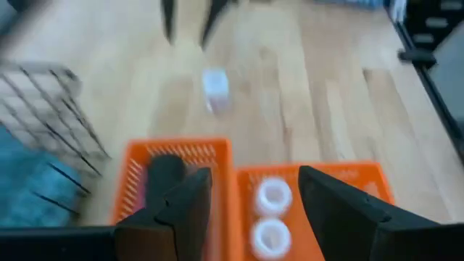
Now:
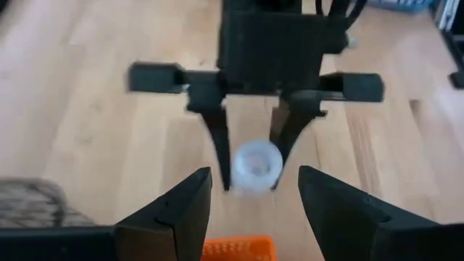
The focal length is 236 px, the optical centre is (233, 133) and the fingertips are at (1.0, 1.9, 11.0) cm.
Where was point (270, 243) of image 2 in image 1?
[227, 145]
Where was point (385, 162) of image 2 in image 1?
[338, 113]
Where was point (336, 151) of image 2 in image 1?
[296, 103]
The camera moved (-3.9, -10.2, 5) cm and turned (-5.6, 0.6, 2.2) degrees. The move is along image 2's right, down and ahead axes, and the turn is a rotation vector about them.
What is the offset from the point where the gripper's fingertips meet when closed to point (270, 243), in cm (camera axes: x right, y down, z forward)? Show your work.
Same point in image 1: (227, 145)
Lens distortion: small
With the camera's turn undone = (227, 145) rotated by (5.6, -0.6, -2.2) degrees = (225, 122)
Parallax in y = 122 - 243 = -121 px
Pixels from centre = 122 - 133 = -11 px
Depth = (focal length * move down - pixels from centre * move ahead) / parallax = (236 * (-10.2) - (-11) * 5) / (-121) = (-2407.2 - (-55)) / (-121) = -2352.2 / (-121) = 19.4 cm
Right of the camera = (x - centre x) * depth / focal length = (270 - 233) * 19.4 / 236 = 3.0 cm
Down from the camera = (y - centre y) * depth / focal length = (243 - 133) * 19.4 / 236 = 9.0 cm
Offset = (right, down, depth) - fingertips = (3.0, 9.0, 19.4) - (1.0, 1.9, 11.0) = (2.0, 7.1, 8.4) cm
Between the fingers? no
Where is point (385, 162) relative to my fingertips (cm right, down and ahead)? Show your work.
Same point in image 1: (338, 113)
Lens distortion: small
With the camera's turn undone = (338, 113) rotated by (5.6, -0.6, -2.2) degrees = (335, 86)
Parallax in y = 86 - 162 = -76 px
Pixels from centre = 86 - 133 = -47 px
Depth = (focal length * move down - pixels from centre * move ahead) / parallax = (236 * (-10.2) - (-47) * 5) / (-76) = (-2407.2 - (-235)) / (-76) = -2172.2 / (-76) = 28.6 cm
Right of the camera: about 18.5 cm
Down from the camera: about 3.7 cm
Offset = (right, down, depth) - fingertips = (18.5, 3.7, 28.6) - (1.0, 1.9, 11.0) = (17.5, 1.8, 17.6) cm
Between the fingers? no
